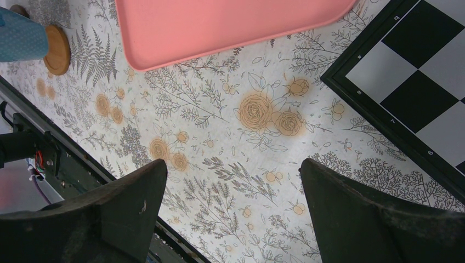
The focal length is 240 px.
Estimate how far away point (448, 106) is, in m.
0.173
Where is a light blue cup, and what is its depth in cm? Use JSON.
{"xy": [15, 43], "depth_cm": 34.6}
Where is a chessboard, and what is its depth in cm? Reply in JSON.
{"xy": [396, 74], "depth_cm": 18.6}
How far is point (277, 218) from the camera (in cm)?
28.3
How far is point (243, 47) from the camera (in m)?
0.267
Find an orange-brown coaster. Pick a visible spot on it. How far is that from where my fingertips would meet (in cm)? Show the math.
Where the fingertips would meet: pixel (233, 163), depth ≈ 14.9 cm
Orange-brown coaster: pixel (57, 57), depth ≈ 44.6 cm
Ahead = object depth - fingertip depth = 44.6 - 14.9 = 29.7 cm
Right of the fingertips ≈ -33.7 cm
Down from the fingertips ≈ -16.4 cm
Straight-line distance = √(ahead² + right² + down²) = √(29.7² + (-33.7)² + (-16.4)²) = 47.8 cm
